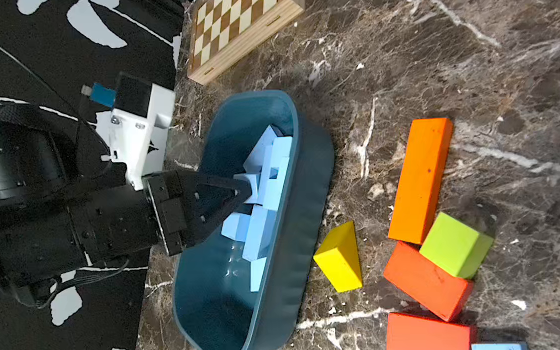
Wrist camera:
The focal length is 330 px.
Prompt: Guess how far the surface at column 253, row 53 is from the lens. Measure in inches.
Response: Roughly 19.9 inches.

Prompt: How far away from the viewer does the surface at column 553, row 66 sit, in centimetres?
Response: Roughly 20.5 centimetres.

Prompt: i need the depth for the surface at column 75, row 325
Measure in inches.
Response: Roughly 24.1 inches.

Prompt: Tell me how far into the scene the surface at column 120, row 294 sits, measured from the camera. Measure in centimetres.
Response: Roughly 65.7 centimetres.

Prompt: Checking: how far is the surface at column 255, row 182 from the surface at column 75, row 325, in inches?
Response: Roughly 18.6 inches.

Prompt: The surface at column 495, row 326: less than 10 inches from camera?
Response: Yes.

